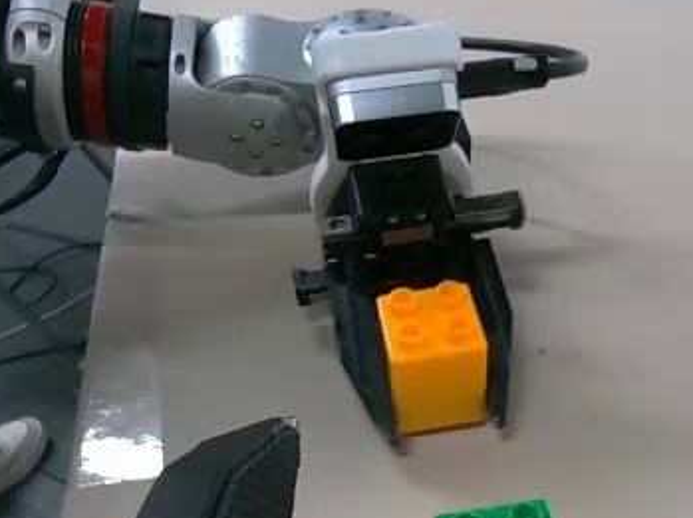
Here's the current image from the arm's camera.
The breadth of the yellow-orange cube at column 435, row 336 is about 0.032 m.
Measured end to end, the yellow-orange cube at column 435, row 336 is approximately 0.046 m.
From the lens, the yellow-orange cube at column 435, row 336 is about 0.253 m away.
